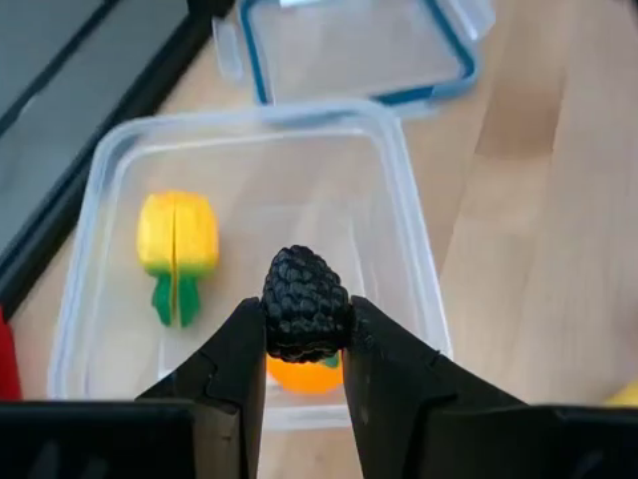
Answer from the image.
Question: To grasp the small dark bumpy berry, what opening width is needed? A rough figure will do. Use a full sentence.
Answer: The estimated width of the small dark bumpy berry is 2 cm.

Question: Say which is more distant from the camera: the small dark bumpy berry or the container at <298, 168>. Use a full sentence.
Answer: Of the small dark bumpy berry and the container at <298, 168>, the one with the larger depth is the container.

Question: Based on this photo, what's the distance between the small dark bumpy berry at <305, 294> and the container at <298, 168>? A rough figure will do. Use a full sentence.
Answer: Measured in 3D, the distance from the small dark bumpy berry at <305, 294> to the container at <298, 168> is 22 cm.

